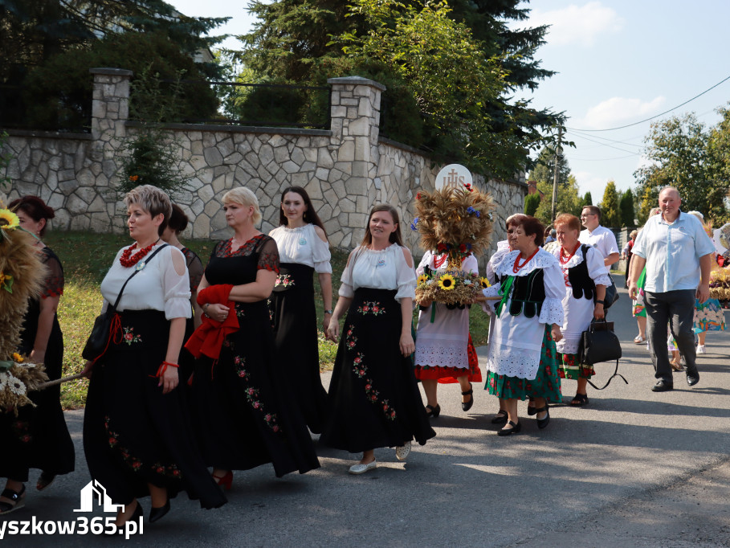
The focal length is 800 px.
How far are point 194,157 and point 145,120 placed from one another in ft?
4.07

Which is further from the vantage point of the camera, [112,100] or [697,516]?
[112,100]

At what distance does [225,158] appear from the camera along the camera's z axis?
16.7 meters

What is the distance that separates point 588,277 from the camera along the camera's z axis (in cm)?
828

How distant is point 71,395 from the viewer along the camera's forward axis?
778 cm

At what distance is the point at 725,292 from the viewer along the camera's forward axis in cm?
1124

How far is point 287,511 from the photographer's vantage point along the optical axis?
4.93 m

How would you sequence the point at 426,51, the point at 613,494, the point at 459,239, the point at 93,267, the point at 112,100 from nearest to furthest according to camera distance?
the point at 613,494 < the point at 459,239 < the point at 93,267 < the point at 112,100 < the point at 426,51

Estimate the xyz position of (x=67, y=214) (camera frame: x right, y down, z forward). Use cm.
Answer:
(-617, -124, 1668)

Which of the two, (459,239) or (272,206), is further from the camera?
(272,206)

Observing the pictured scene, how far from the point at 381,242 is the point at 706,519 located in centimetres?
292

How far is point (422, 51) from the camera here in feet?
62.6

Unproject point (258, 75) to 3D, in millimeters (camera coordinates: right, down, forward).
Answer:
(-3465, -6453, 26061)

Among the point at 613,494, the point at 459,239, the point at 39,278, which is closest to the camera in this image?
the point at 39,278

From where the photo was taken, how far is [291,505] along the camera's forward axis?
5.06 metres

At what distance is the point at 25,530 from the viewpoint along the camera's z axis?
452 cm

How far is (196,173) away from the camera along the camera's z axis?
16.7m

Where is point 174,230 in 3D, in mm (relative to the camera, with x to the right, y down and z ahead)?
(-1346, -310, 5691)

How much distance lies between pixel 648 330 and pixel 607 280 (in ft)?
4.15

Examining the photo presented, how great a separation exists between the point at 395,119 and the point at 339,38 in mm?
4358

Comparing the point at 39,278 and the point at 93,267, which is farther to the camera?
the point at 93,267

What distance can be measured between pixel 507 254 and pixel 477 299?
0.53 meters

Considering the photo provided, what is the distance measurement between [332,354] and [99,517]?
19.4ft
